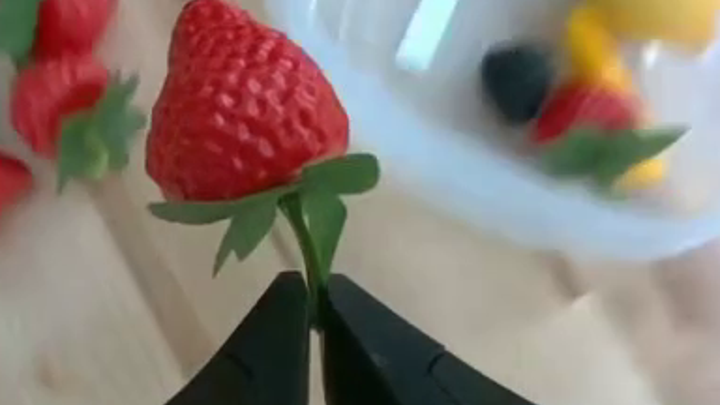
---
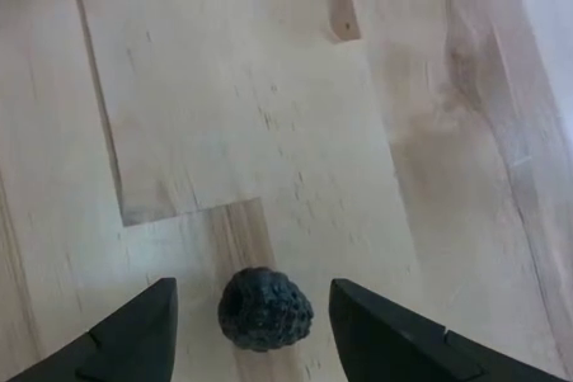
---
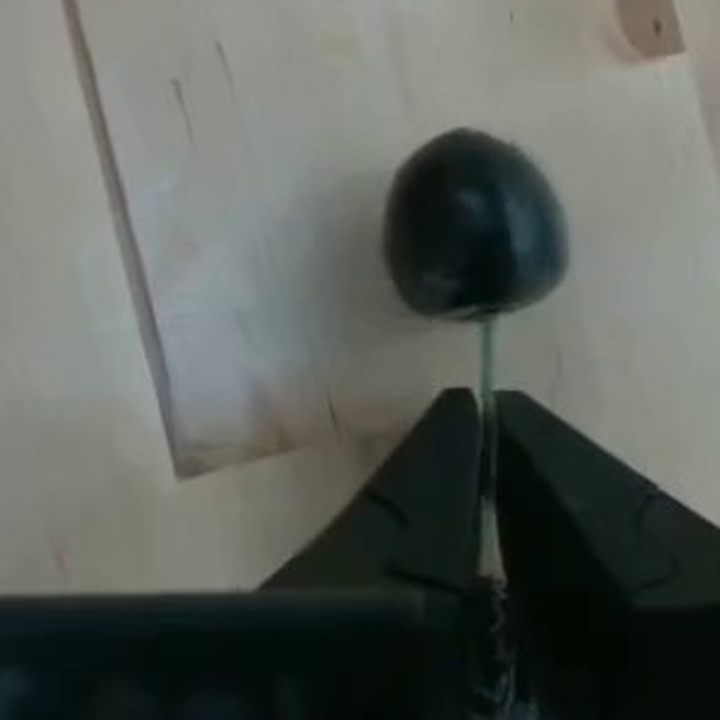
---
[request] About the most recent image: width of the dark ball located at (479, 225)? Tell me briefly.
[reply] Looks like 2.5 centimeters.
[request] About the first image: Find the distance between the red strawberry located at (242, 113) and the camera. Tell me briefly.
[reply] Estimated at 10.8 centimeters.
